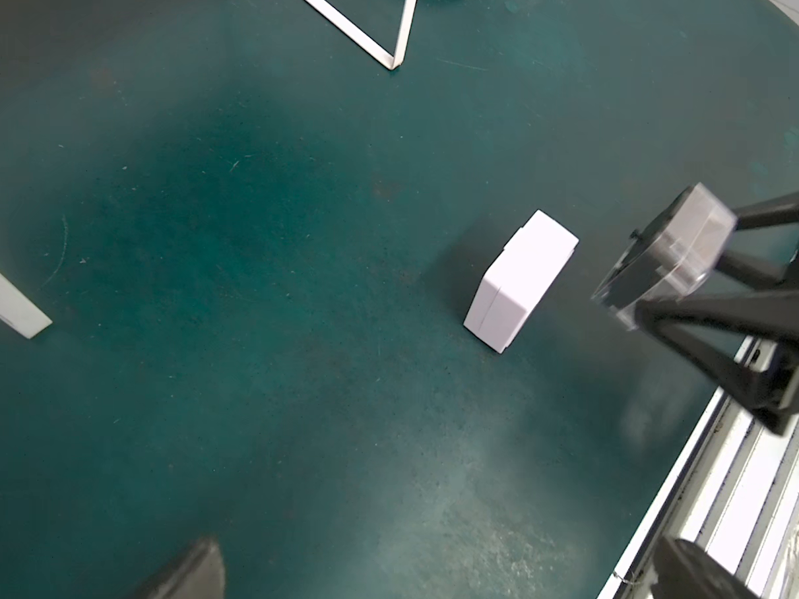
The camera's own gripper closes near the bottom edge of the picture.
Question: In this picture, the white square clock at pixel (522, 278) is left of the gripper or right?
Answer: Right.

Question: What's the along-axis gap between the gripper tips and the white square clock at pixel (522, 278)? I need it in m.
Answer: 0.154 meters.

